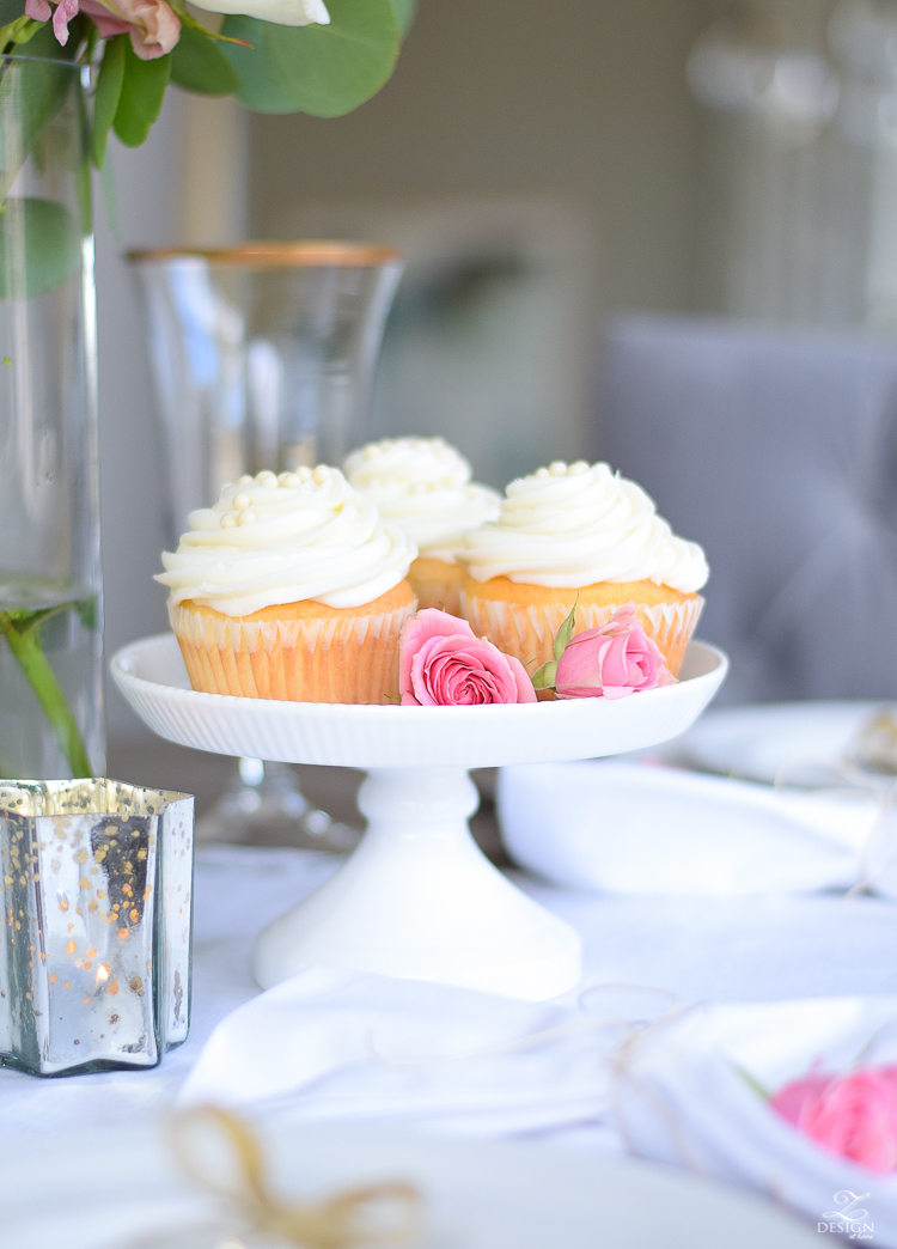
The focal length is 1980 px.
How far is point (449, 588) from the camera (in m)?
0.66
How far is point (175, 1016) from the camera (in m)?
0.54
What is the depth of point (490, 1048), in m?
0.50
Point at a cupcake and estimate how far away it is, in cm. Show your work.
Position in the image: (291, 592)
Edge pixels: (164, 560), (403, 620)
Apparent size = sqrt((403 - 164)^2 + (620 - 560)^2) = 246 px
True size ≈ 7.4 cm
Depth = focal length * true size / apparent size = 1980 * 7.4 / 246 = 59.6 cm
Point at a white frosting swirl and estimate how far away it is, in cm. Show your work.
Position in the image: (286, 544)
Edge pixels: (164, 558), (407, 537)
Apparent size = sqrt((407 - 164)^2 + (558 - 537)^2) = 244 px
True size ≈ 7.2 cm
Depth = focal length * true size / apparent size = 1980 * 7.2 / 244 = 58.4 cm
